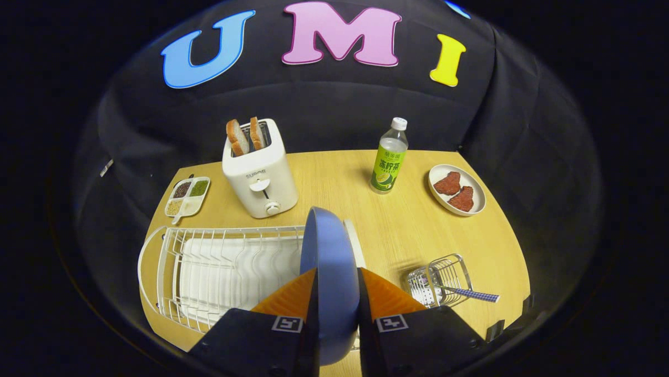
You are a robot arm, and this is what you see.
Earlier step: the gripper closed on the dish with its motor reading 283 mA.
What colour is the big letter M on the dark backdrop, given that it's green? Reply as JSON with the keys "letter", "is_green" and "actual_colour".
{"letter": "M", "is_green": false, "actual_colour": "pink"}
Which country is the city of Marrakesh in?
Marrakesh is in Morocco.
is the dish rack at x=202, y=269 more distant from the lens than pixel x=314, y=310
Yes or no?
yes
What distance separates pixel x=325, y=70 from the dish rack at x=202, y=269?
63.9 centimetres
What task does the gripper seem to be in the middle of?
Moving a blue dish near the rack
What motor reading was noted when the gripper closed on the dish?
The motor reading noted was 283 mA.
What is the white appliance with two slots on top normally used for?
It is a toaster, normally used for browning slices of bread.
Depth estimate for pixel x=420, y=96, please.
The camera is 51.5 centimetres from pixel x=420, y=96.
